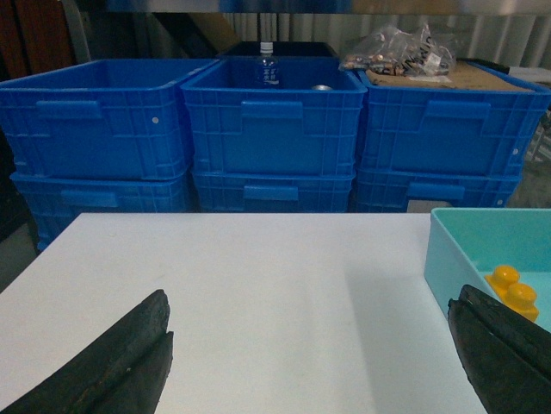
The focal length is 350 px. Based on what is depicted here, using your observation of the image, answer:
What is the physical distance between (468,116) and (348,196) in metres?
0.252

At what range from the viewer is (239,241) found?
1.842ft

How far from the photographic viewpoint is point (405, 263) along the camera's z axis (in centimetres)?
51.3

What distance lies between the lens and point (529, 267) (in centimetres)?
48.8

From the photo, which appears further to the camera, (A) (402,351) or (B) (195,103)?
(B) (195,103)

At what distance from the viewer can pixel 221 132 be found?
24.37 inches

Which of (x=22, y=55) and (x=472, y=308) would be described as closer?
(x=472, y=308)

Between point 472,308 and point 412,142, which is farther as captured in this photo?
point 412,142

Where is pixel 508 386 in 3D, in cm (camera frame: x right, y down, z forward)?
(5.3, 4.0, 8.2)

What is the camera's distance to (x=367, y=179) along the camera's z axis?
69.5cm

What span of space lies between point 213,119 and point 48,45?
59.0cm

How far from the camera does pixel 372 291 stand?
0.461m

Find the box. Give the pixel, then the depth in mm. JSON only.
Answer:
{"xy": [443, 250], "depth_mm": 414}

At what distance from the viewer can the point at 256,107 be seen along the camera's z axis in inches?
22.72

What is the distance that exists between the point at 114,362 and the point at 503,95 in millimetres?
705

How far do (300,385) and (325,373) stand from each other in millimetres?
29

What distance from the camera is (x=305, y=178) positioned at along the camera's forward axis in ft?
2.153

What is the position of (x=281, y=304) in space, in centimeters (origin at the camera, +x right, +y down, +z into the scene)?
(-0.3, 11.2, 44.0)
